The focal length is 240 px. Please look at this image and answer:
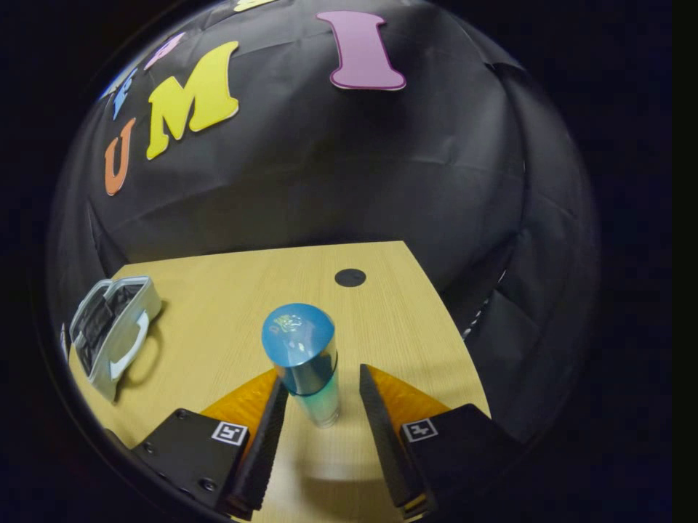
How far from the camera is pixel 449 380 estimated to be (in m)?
0.235

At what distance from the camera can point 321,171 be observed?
20.80 inches

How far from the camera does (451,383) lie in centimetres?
23.1

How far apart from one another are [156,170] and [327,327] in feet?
2.461

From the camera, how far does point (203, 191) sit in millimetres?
531

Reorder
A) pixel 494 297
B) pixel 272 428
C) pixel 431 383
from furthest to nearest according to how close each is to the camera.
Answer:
pixel 494 297
pixel 431 383
pixel 272 428

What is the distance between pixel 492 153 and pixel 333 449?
766mm

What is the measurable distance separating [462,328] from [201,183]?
1067 millimetres

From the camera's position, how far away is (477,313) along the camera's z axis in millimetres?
813

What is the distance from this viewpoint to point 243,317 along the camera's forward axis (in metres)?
0.357

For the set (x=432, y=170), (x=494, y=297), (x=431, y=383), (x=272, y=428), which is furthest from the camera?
(x=494, y=297)

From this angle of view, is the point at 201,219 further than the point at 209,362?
Yes

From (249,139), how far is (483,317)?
1.014 metres

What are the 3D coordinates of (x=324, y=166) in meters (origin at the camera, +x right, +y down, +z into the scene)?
(-0.050, -0.255, 0.522)

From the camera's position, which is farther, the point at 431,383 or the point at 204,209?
the point at 204,209

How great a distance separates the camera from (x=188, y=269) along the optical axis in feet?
1.772

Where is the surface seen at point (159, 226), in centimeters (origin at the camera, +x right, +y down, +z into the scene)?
(-58.6, -14.7, 57.2)

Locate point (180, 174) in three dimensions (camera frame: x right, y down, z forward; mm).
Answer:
(-448, -291, 499)

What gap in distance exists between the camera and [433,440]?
0.203ft

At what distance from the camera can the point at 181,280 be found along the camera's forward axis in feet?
1.601

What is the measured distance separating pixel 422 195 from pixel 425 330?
40.1cm

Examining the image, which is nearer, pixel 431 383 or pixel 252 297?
pixel 431 383
